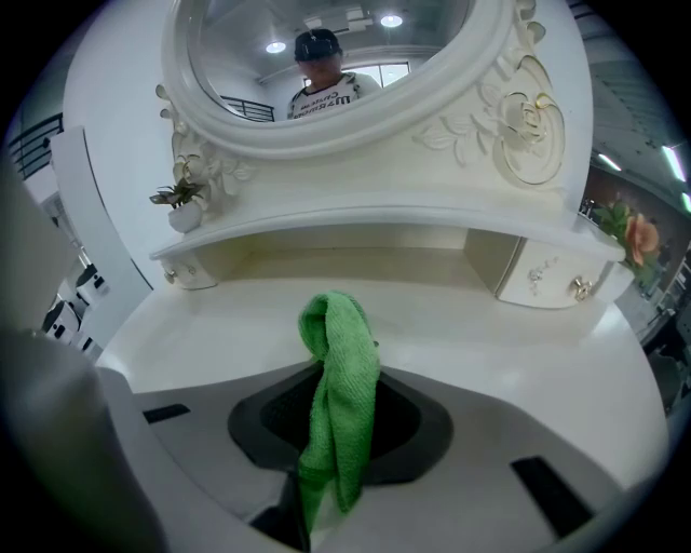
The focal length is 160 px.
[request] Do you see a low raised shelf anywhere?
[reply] Yes
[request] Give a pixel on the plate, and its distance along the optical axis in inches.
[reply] I don't see the plate anywhere in the frame.
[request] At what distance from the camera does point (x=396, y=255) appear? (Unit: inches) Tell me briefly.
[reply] About 8.9 inches from the camera.
